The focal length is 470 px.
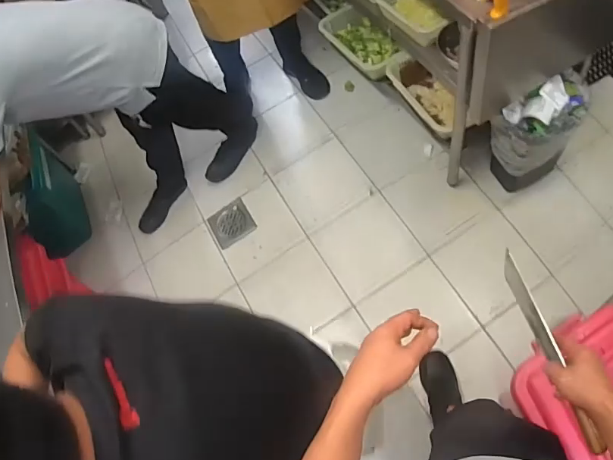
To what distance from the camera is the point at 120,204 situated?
1.827m

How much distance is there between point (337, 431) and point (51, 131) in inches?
73.72

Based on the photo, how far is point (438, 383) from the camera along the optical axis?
1.273 metres

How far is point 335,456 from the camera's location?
1.390 feet

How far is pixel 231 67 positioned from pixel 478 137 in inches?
39.42

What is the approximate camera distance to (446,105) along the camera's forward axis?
1.416m

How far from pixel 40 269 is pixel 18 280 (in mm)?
210

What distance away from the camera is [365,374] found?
0.472 metres

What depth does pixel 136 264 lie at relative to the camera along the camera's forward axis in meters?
1.709

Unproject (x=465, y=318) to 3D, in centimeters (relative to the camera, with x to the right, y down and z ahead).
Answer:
(48.5, 27.2, 135.9)

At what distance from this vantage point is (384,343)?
497mm

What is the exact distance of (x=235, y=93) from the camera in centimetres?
182.8

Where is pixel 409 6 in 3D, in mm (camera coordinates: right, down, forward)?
(275, -641, 1198)

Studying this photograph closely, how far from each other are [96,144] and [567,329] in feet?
6.434

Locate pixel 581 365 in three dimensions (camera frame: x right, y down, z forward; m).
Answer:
(0.331, 0.166, 0.479)

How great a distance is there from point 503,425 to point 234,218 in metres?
1.209

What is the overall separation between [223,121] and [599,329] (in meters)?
1.508

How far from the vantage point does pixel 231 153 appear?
69.14 inches
